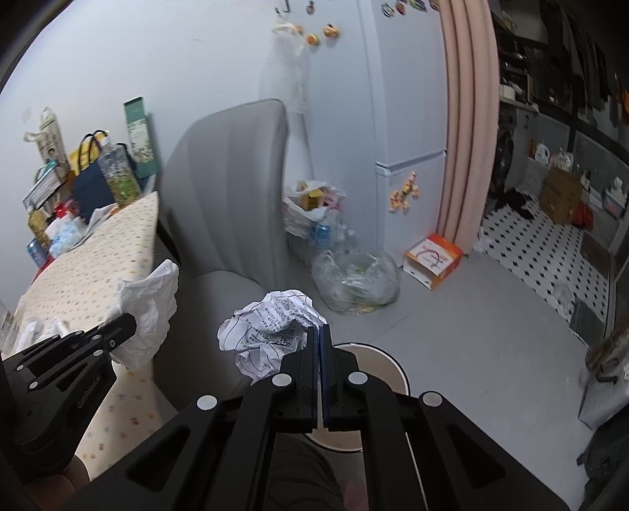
Range to the crumpled printed paper at 271,322? Roughly is fine.
Answer: Somewhere near 5 inches.
Work out how far the crumpled printed paper at 271,322 is from the spot at pixel 392,309. Roughly is fine.
Answer: I'd say 39 inches.
Could you estimate how far the spot at pixel 401,341 is from the camera? Roughly is fine.
Answer: Depth: 37 inches.
please estimate depth for the spot at pixel 414,288
Roughly is fine.
Answer: The spot at pixel 414,288 sits about 44 inches away.
Tell me the distance between the spot at pixel 414,288 and the spot at pixel 273,268. Roughly is fine.
Answer: About 34 inches apart.
I'm trying to tell which is farther from the camera, the spot at pixel 425,293 or the spot at pixel 273,268.
Answer: Farther: the spot at pixel 425,293
What depth does the camera see the spot at pixel 405,318 at? Roughly is fine.
Answer: The camera is 40 inches from the spot at pixel 405,318.
How far is the spot at pixel 210,379 from the spot at pixel 425,293? Roughly is fine.
Answer: It comes to 39 inches.
